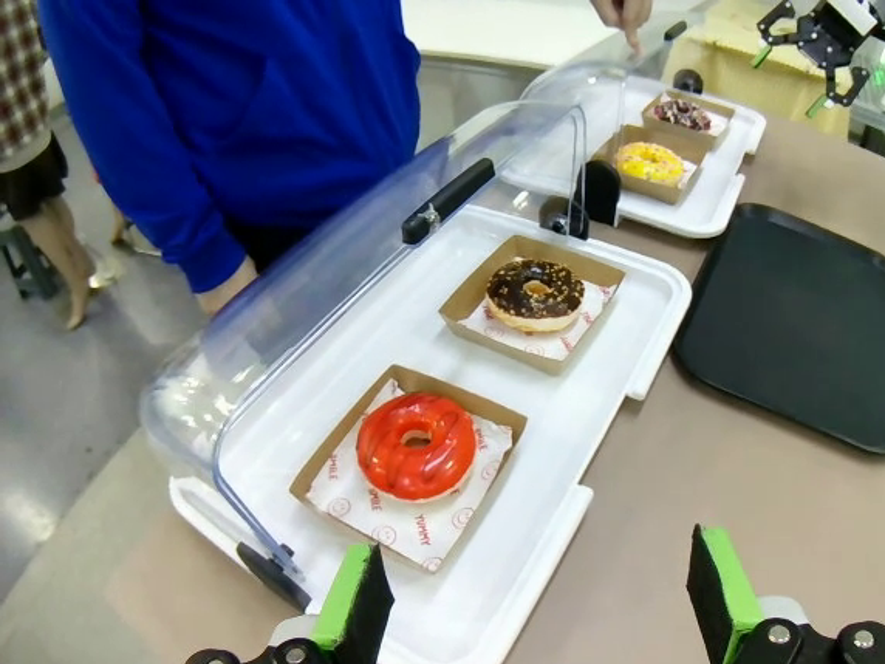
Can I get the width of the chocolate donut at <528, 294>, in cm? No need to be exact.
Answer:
about 9 centimetres
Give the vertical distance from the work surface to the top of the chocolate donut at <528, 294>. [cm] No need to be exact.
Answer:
about 3 centimetres
